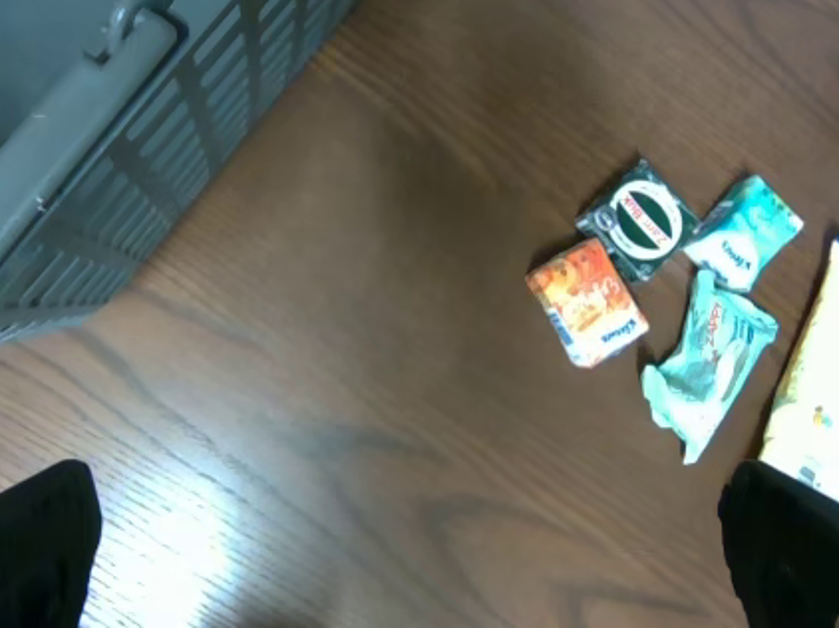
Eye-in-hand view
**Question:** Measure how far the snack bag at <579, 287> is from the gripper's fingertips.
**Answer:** 0.356 m

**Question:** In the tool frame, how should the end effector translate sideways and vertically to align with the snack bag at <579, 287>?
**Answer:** 0.117 m to the right and 0.127 m down

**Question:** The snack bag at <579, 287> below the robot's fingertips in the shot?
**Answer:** no

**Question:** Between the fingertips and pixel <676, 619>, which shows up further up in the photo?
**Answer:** the fingertips

